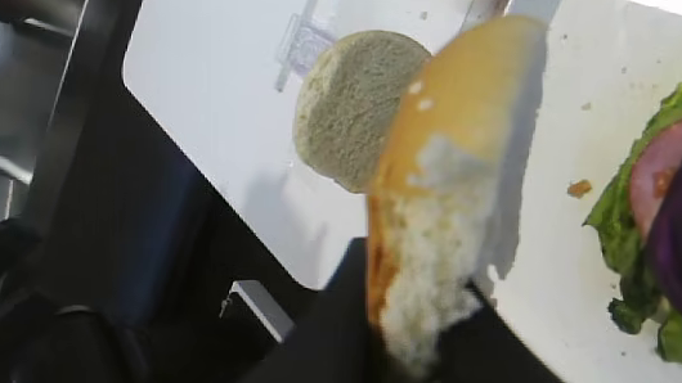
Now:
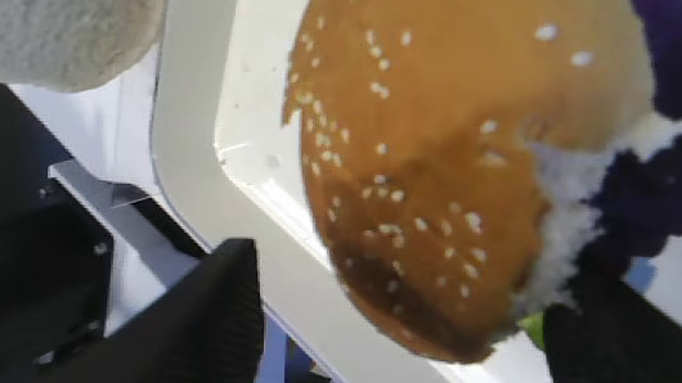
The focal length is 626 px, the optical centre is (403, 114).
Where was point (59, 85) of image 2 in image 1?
[349, 185]
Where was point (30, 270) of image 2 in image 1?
[211, 367]
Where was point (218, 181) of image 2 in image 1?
hidden
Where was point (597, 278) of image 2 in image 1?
on the gripper
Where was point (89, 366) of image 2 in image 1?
on the gripper
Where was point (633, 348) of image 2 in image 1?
on the gripper
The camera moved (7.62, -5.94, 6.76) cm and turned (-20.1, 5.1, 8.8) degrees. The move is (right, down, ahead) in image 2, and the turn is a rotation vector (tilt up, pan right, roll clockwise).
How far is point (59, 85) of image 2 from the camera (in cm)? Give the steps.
Match in image 1: (349, 185)
Lens distortion: small
Without the rotation = (349, 185) rotated by (20.1, -5.1, -8.8) degrees = (285, -25)
Disparity in x = 285 − 59 = 226 px
Pixels from centre = 285 − 403 = -118 px
Depth = (focal length × move right − pixels from centre × move ahead) / disparity = (626 × 7.62 − (-118) × 6.76) / 226 = (4770.12 − (-797.68)) / 226 = 5567.8 / 226 = 24.6 cm
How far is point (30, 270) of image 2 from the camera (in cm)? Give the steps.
Match in image 1: (211, 367)
Lens distortion: small
Without the rotation = (211, 367) rotated by (20.1, -5.1, -8.8) degrees = (189, 168)
Disparity in x = 189 − 30 = 159 px
Pixels from centre = 189 − 403 = -214 px
Depth = (focal length × move right − pixels from centre × move ahead) / disparity = (626 × 7.62 − (-214) × 6.76) / 159 = (4770.12 − (-1446.64)) / 159 = 6216.76 / 159 = 39.1 cm
